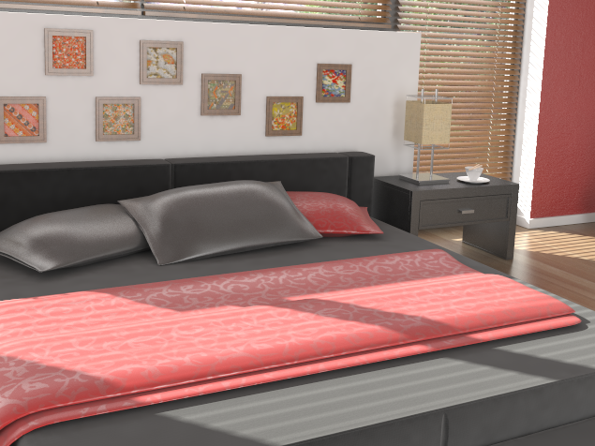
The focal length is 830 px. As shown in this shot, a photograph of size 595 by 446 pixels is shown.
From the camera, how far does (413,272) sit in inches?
120

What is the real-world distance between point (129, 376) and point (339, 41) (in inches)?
103

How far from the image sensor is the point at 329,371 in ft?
7.33

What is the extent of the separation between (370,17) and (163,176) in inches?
63.4

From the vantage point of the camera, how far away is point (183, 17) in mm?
4120

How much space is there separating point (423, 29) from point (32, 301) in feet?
9.72

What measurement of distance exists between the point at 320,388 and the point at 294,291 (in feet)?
2.25

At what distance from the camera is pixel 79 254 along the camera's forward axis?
3.04m

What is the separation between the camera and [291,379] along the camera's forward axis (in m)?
2.18

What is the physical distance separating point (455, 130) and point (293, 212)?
1.89m

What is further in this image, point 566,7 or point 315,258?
point 566,7

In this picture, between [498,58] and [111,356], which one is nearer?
[111,356]

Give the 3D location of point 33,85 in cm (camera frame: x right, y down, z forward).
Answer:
(-113, -59, 364)

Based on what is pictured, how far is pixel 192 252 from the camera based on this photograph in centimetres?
320

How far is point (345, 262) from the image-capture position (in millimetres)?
3079

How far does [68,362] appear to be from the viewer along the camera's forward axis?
2137 mm

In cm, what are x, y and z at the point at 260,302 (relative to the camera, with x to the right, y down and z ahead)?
(-12, 25, 268)

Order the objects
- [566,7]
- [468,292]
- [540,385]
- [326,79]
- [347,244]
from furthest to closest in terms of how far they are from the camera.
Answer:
[566,7] → [326,79] → [347,244] → [468,292] → [540,385]

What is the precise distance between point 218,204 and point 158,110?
2.61 ft

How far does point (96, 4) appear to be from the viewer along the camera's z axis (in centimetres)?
394

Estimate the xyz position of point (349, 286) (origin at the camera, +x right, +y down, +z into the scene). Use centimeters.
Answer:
(18, 22, 287)

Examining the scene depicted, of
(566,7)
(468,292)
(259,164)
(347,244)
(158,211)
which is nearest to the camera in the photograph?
(468,292)
